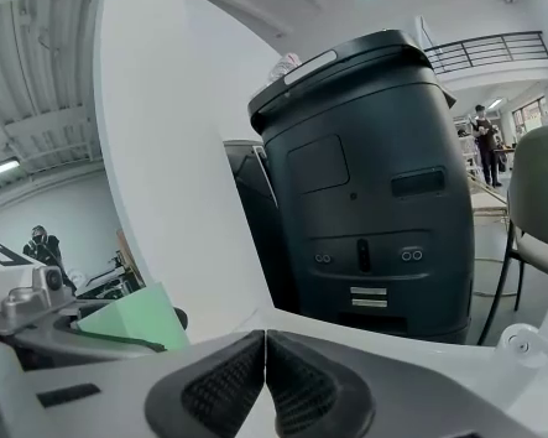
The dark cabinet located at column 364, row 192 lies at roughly 16.1 in from the camera.
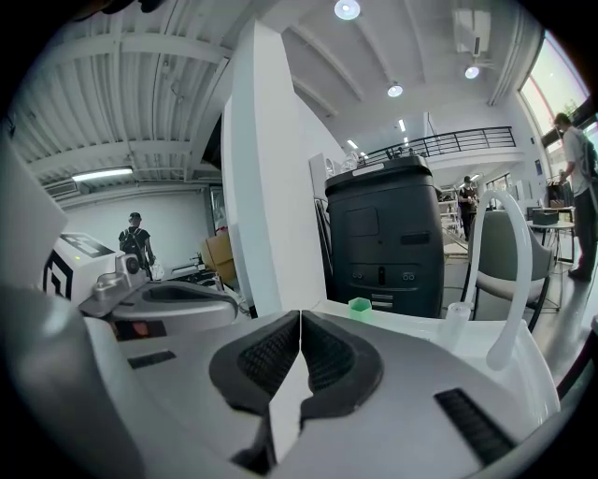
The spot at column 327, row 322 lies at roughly 3.4 in from the camera.
